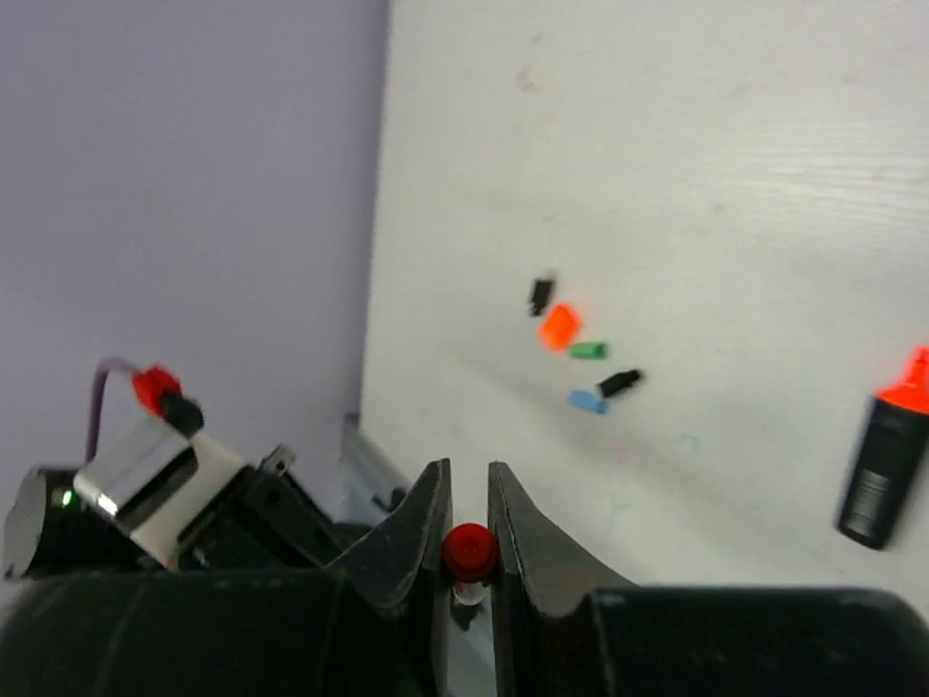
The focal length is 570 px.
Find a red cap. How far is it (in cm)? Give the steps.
Location: (469, 548)
Endpoints: (470, 523), (470, 581)
Apparent size = 581 − 523 = 58 px
True size ≈ 1.0 cm
Distance from the camera = focal length × true size / apparent size = 570 × 1.0 / 58 = 9.8 cm
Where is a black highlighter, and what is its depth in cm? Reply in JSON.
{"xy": [891, 449], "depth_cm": 25.9}
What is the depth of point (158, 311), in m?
0.698
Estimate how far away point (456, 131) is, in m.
0.588
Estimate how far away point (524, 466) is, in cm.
51.9
